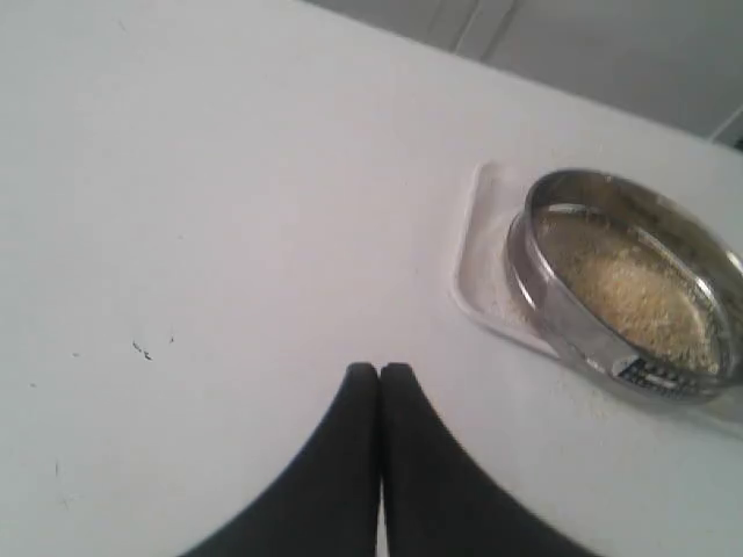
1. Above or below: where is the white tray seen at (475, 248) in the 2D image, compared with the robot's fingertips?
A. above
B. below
A
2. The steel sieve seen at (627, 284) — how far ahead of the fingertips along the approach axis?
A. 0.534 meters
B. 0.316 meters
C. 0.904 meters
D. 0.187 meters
B
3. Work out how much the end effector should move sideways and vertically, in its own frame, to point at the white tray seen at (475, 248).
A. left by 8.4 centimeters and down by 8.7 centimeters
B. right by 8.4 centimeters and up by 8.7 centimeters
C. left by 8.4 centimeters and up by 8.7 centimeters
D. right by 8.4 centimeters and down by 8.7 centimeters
D
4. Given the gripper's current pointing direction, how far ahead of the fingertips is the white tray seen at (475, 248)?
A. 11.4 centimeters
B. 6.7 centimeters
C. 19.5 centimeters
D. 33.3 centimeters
D
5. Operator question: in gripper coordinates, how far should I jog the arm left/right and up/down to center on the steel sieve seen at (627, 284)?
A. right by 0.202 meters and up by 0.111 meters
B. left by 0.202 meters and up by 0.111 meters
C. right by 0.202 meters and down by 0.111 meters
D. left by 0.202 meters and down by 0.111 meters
C
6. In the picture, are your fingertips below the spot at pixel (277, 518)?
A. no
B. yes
A
